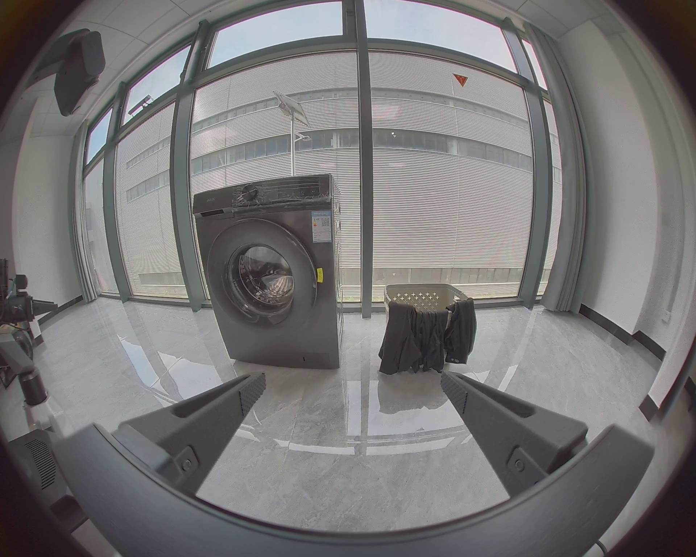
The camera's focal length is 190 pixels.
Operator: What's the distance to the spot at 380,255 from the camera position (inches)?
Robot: In camera coordinates, the spot at 380,255 has a depth of 52.3 inches.
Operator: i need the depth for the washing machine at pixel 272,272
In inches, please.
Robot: From where the picture was taken, the washing machine at pixel 272,272 is about 30.2 inches away.
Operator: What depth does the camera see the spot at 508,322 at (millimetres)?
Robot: From the lens, the spot at 508,322 is about 1108 millimetres away.
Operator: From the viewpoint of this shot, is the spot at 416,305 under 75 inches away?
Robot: Yes
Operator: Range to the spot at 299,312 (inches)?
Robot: Measured from the camera, the spot at 299,312 is 26.9 inches away.
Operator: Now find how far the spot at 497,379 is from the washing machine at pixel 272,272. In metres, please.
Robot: The estimated distance from the spot at 497,379 to the washing machine at pixel 272,272 is 1.143 metres.
